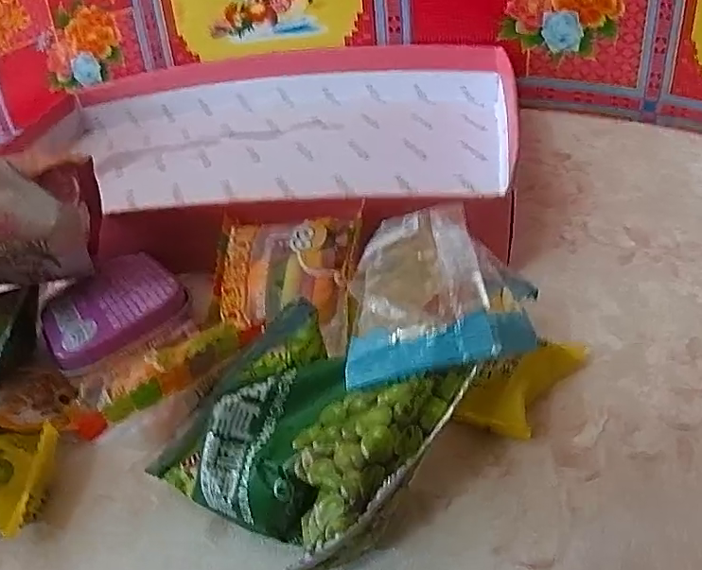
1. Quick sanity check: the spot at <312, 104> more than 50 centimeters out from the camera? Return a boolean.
false
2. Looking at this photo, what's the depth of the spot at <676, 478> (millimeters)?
Its depth is about 126 millimeters.
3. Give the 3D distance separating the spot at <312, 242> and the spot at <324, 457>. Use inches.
About 3 inches apart.
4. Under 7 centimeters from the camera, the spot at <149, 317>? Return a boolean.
false
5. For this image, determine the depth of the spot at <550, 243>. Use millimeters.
About 211 millimeters.
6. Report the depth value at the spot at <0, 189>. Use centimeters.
That's 14 centimeters.
